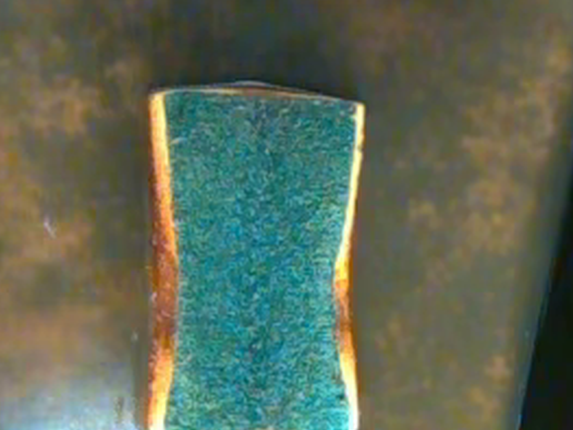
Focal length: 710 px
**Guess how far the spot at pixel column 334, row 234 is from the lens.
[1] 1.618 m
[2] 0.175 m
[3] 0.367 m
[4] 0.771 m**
2

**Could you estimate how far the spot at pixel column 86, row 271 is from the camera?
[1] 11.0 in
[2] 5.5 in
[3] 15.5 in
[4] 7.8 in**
4

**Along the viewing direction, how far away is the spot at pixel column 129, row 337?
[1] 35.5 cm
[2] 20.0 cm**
2

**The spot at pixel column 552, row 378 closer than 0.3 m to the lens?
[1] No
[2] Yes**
2

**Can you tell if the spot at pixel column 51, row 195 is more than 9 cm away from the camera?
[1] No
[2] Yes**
2

